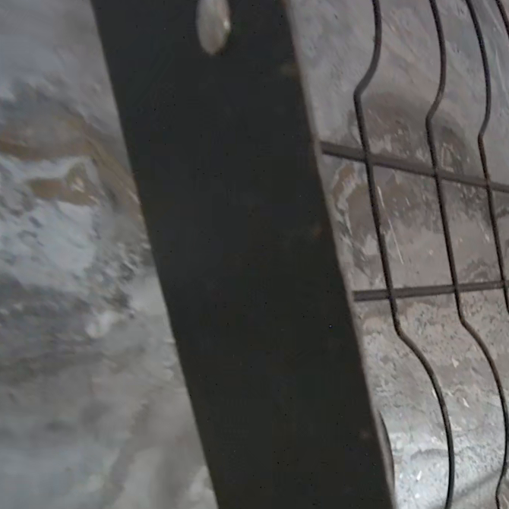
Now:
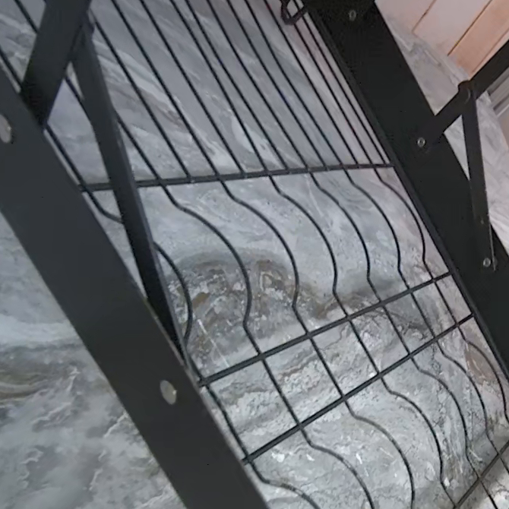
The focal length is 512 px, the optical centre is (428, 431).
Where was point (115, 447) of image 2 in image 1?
hidden
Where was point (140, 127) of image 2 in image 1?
out of view
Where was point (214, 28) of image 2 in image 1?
out of view
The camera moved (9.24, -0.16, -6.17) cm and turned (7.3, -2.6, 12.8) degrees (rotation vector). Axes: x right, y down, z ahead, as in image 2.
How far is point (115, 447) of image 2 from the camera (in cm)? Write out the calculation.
In image 1: hidden, so can't triangulate
Depth ≈ 21.6 cm
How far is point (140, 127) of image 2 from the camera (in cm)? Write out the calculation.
In image 1: out of view, so can't triangulate
Depth ≈ 27.3 cm
